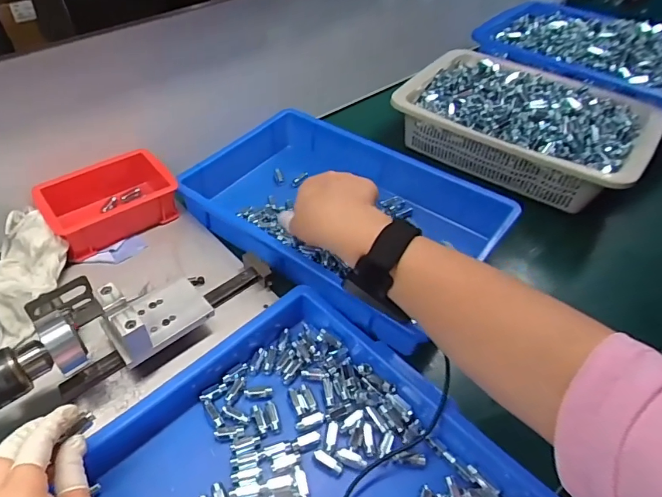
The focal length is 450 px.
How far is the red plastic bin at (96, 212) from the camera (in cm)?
55.2
